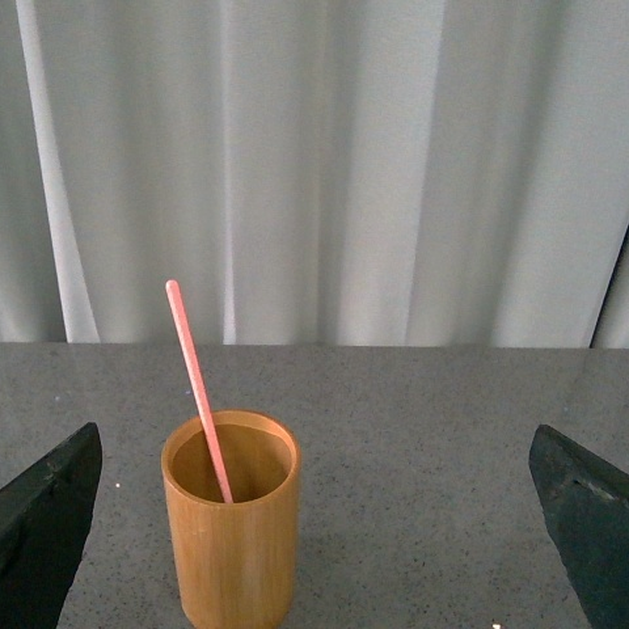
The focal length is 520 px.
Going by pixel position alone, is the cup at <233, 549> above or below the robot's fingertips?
below
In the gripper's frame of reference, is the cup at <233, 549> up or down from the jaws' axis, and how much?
7.4 inches down
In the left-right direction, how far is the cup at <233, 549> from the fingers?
1.0 inches to the left
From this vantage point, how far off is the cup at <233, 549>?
roughly 11.5 inches
